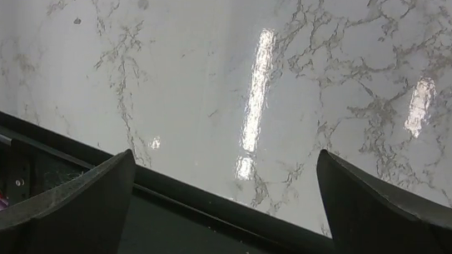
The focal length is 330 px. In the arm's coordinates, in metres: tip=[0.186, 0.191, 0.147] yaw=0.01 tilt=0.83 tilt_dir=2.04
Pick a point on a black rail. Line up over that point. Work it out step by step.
Black rail: pixel (239, 239)
Where the gripper would land: (297, 118)
Offset right in the picture ≈ -0.054 m
Offset up in the picture ≈ -0.122 m
Picture right, in the arm's axes = (cos(yaw), sin(yaw)) = (cos(0.01), sin(0.01)) = (1.000, 0.010)
Picture up, in the arm's axes = (-sin(yaw), cos(yaw)) = (-0.010, 1.000)
Move = offset right × picture right + offset up × picture up = -0.054 × (1.000, 0.010) + (-0.122) × (-0.010, 1.000) = (-0.053, -0.123) m
Target = tip + move = (0.186, 0.191) + (-0.053, -0.123) = (0.133, 0.068) m
Length of the move = √((-0.053)² + (-0.123)²) = 0.134 m
Lined up already (within 0.02 m)? 0.134 ≥ 0.02, so no
